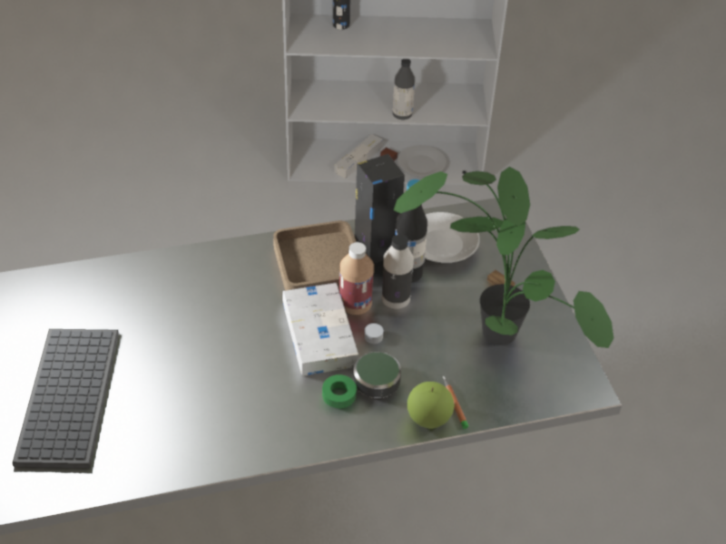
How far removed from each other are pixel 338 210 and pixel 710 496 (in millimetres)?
1410

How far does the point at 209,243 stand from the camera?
2.193 meters

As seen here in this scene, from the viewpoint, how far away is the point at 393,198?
2060 mm

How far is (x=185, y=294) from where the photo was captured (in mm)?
2093

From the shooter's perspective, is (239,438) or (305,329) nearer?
(239,438)

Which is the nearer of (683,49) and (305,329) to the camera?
(305,329)

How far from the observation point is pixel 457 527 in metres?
2.642

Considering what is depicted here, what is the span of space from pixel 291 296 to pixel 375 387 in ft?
0.863

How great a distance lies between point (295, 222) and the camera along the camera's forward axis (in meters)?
3.389

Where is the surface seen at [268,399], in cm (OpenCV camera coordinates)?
(-16.9, 22.7, 192.0)

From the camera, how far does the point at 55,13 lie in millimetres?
4182

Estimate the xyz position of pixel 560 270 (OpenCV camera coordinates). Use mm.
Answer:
(598, -4, 3273)

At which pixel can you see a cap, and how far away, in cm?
(374, 334), 200.9 cm

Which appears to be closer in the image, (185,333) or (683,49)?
(185,333)

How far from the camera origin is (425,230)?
2.047 m

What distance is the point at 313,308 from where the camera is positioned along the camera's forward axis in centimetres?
202.7

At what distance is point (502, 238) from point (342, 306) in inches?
14.17

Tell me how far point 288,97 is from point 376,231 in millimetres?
1337
